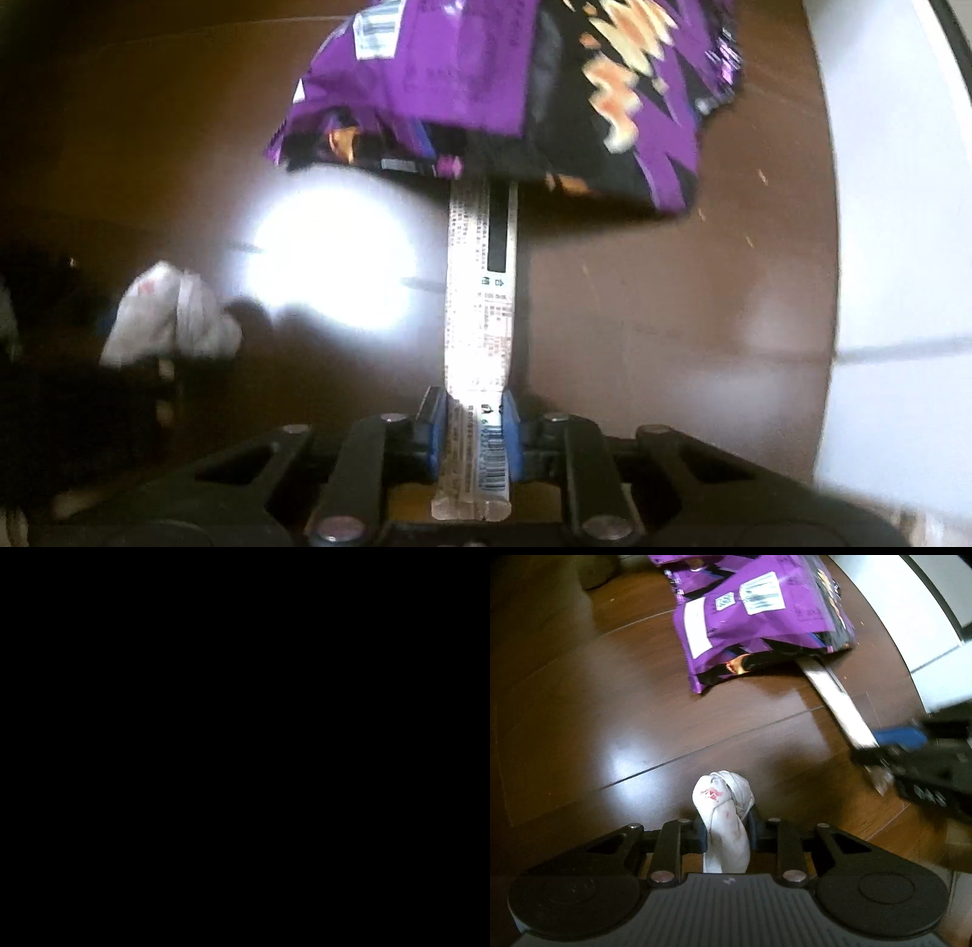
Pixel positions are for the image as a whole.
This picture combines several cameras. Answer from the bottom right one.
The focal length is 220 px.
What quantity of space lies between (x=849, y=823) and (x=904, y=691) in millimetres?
178

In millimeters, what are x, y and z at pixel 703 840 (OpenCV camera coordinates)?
(-11, 39, 97)

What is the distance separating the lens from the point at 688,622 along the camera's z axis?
151 millimetres

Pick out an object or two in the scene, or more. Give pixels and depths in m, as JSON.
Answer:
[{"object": "crumpled white tissue", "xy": [723, 805], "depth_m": 0.112}, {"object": "purple chip bag", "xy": [755, 612], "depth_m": 0.122}, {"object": "silver strip", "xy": [839, 705], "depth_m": 0.169}]

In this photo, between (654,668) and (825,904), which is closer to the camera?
(825,904)

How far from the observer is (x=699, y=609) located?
14.5 cm

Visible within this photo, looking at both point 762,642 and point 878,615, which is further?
point 878,615

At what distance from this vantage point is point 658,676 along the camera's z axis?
0.542 ft

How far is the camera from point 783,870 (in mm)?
62

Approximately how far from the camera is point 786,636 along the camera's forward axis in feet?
0.422

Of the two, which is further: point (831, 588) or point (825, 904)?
point (831, 588)

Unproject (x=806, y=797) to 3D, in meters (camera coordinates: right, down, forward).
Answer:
(0.064, 0.034, 0.173)

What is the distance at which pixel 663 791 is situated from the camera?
157 mm

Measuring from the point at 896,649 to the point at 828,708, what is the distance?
0.174m

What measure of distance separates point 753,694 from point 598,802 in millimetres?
147

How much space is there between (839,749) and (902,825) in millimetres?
131

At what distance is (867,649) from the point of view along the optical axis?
0.203 metres

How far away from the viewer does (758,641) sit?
0.457ft
